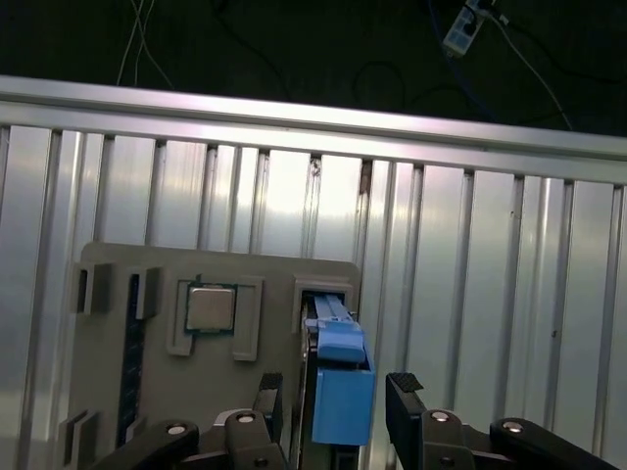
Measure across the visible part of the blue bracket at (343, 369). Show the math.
Actual size ~ 2.1 cm
Edge pixels: (318, 371), (374, 368)
Apparent size = sqrt((374 - 318)**2 + (371 - 368)**2) = 56 px
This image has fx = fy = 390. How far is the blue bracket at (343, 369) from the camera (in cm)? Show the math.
Depth = focal length * actual size / apparent size = 390 * 2.1 / 56 = 14.6 cm
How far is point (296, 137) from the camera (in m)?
0.301
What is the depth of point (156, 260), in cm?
28.7
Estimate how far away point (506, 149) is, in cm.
30.7
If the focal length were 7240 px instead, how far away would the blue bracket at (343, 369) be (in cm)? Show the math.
Depth = focal length * actual size / apparent size = 7240 * 2.1 / 56 = 271.5 cm
